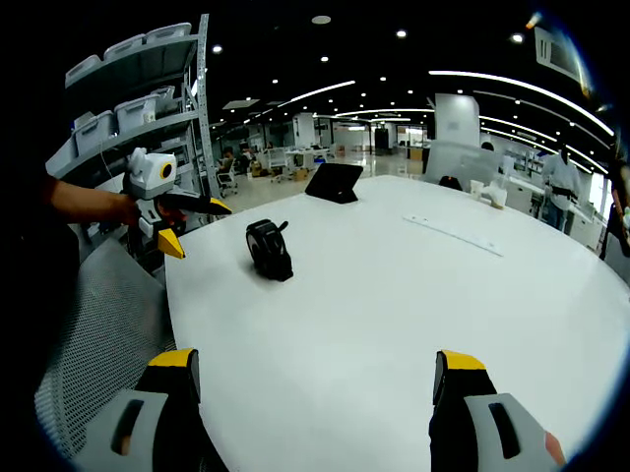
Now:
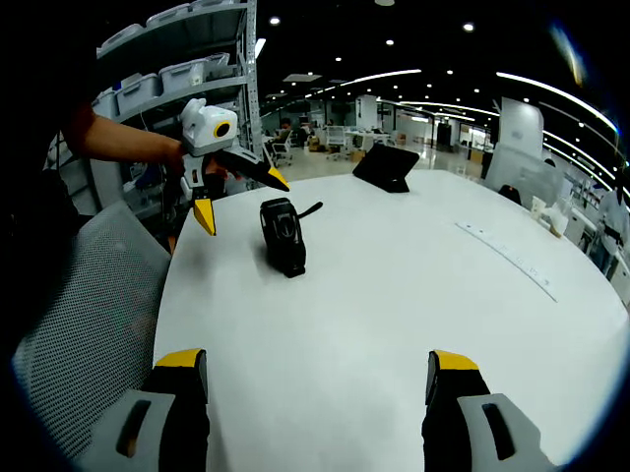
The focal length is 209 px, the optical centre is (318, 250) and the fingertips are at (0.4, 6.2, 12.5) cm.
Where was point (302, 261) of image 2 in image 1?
[290, 267]
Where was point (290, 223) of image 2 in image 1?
[278, 238]
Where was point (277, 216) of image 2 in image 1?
[265, 234]
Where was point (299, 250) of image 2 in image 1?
[285, 259]
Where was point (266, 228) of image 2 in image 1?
[256, 245]
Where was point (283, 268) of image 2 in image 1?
[276, 275]
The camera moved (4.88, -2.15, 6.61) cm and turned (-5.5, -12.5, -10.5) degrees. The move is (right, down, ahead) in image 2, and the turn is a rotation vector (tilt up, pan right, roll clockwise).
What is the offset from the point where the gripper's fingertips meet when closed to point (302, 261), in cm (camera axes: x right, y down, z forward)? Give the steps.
In image 1: (290, 267)
Lens distortion: small
With the camera's turn undone = (290, 267) rotated by (5.5, 12.5, 10.5) degrees = (335, 246)
Shift in x = 335 - 302 = 33 px
Pixels from centre = 335 - 318 = 17 px
Depth = (focal length * move right - pixels from centre * move ahead) / shift = (209 * 4.88 - 17 * 6.61) / 33 = (1019.92 - 112.37) / 33 = 907.55 / 33 = 27.5 cm
Right of the camera = (x - centre x) * depth / focal length = (302 - 318) * 27.5 / 209 = -2.1 cm
Down from the camera = (y - centre y) * depth / focal length = (261 - 250) * 27.5 / 209 = 1.4 cm
From the fingertips = (right, down, depth) - fingertips = (-2.1, 1.4, 27.5) - (0.4, 6.2, 12.5) = (-2.5, -4.8, 15.0) cm
Would the fingertips close on that exact spot? no
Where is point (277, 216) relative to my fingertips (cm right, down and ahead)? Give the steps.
In image 1: (265, 234)
Lens distortion: small
With the camera's turn undone = (265, 234) rotated by (5.5, 12.5, 10.5) degrees = (317, 209)
Shift in x = 317 - 277 = 40 px
Pixels from centre = 317 - 318 = -1 px
Depth = (focal length * move right - pixels from centre * move ahead) / shift = (209 * 4.88 - (-1) * 6.61) / 40 = (1019.92 - (-6.61)) / 40 = 1026.53 / 40 = 25.7 cm
Right of the camera ~ -5.2 cm
Down from the camera ~ -4.3 cm
From the fingertips = (right, down, depth) - fingertips = (-5.2, -4.3, 25.7) - (0.4, 6.2, 12.5) = (-5.6, -10.5, 13.2) cm
Would the fingertips close on that exact spot? no
